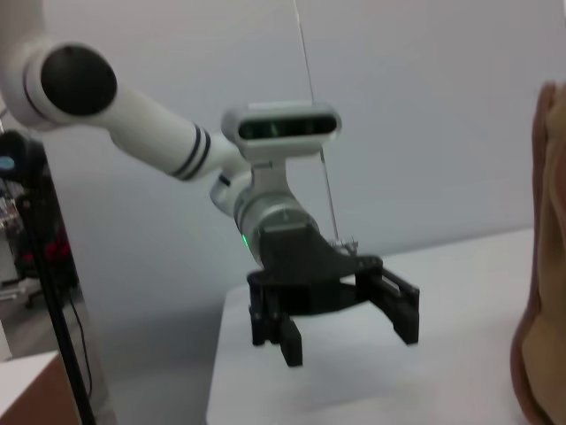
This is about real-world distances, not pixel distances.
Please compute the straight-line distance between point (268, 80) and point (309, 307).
Looks like 50.0 centimetres.
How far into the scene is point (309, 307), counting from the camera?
Somewhere near 42.9 centimetres.
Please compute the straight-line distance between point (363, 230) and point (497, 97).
Estimated: 30.0 centimetres.
